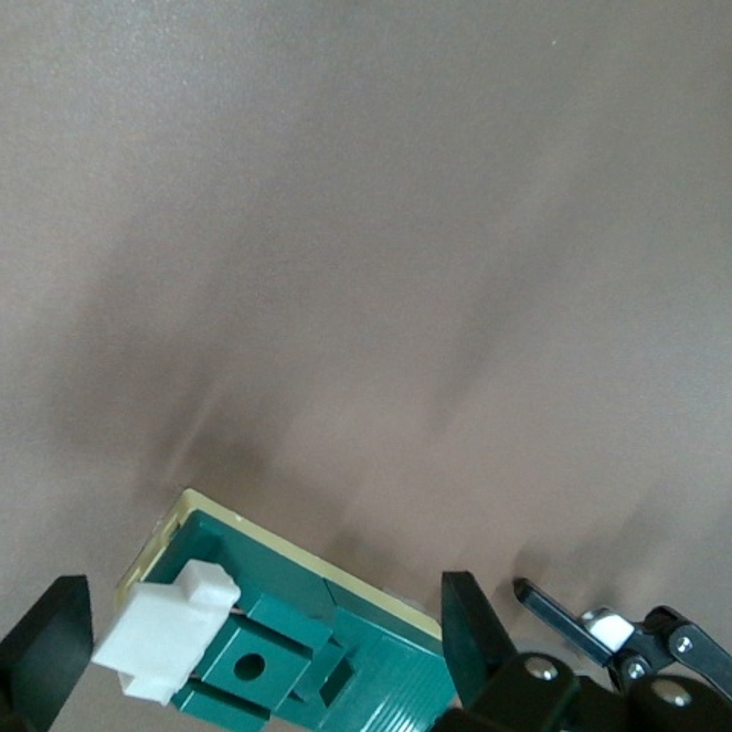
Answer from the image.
the white lever max extent: 0.04 m
estimated depth of the white lever: 0.15 m
the white lever at pixel (166, 641) ↔ the load switch at pixel (275, 647) distance: 0.03 m
